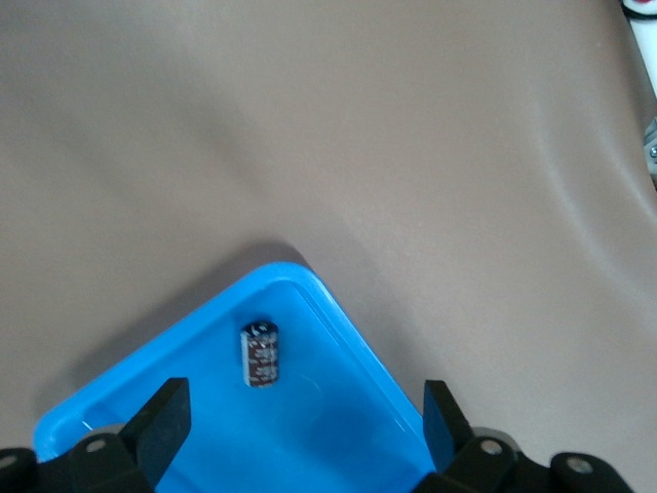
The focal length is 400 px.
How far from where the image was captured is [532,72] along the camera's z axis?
1.042ft

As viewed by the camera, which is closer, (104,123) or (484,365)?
(104,123)

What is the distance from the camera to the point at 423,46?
0.979 feet

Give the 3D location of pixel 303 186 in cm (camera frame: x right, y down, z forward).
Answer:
(-2.2, -5.1, 31.3)

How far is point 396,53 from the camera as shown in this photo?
29.7 cm

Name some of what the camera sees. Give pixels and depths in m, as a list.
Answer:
- capacitor (261,356): 0.313 m

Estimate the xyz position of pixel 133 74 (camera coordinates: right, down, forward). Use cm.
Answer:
(-13.6, -12.2, 27.2)

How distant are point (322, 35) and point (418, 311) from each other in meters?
0.239

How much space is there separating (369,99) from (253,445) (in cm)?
32.1

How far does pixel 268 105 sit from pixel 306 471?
0.339 metres

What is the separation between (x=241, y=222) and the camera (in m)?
0.313

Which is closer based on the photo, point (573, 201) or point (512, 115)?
point (512, 115)

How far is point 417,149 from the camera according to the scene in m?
0.320

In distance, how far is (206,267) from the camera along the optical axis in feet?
1.043

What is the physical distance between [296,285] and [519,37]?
26.4 cm

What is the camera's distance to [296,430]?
37.4 cm

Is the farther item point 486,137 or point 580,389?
point 580,389

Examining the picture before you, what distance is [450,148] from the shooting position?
324 millimetres
